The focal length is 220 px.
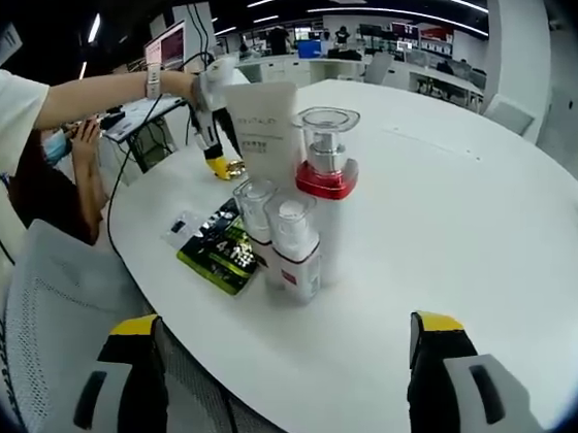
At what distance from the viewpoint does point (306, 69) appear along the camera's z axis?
2.159m

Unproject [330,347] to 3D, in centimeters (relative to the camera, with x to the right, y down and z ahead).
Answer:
(3.9, 12.1, 17.2)

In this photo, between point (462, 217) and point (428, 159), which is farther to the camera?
point (428, 159)

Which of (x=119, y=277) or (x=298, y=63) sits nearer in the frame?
(x=119, y=277)

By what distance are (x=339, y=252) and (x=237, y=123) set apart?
0.129 metres

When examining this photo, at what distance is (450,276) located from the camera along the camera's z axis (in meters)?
0.198

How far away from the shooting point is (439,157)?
37.4 centimetres

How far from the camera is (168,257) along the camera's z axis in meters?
0.270

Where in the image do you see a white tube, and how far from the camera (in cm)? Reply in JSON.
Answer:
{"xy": [266, 128], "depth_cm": 13.8}

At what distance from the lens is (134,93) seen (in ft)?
0.729

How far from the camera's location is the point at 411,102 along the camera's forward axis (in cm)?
66.2

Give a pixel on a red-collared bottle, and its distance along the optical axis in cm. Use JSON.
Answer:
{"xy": [326, 174], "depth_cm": 13.5}

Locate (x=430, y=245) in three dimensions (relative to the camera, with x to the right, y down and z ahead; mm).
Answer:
(179, 36, 233)

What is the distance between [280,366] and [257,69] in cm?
343.1

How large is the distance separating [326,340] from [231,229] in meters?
0.186

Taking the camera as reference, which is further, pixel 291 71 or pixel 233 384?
pixel 291 71

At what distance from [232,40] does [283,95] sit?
5.064m

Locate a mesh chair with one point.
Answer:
(53,324)

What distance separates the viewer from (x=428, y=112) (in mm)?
582

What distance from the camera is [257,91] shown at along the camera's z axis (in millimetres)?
124
